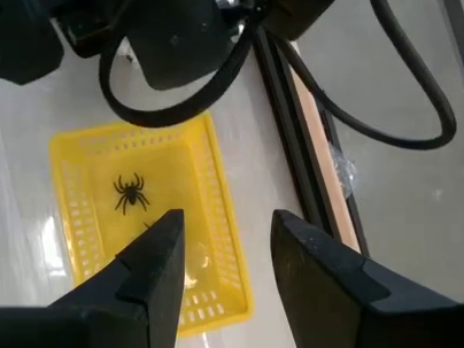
Looking at the picture, are the fingertips to the right or to the left of the yellow basket located at (171, 156)?

right

Which lateral direction should the end effector move to line up with the black spider located at (130, 191)?

left

Moving 100 mm along the pointing direction, do the gripper's fingertips overshoot the yellow basket located at (171, 156)?

no

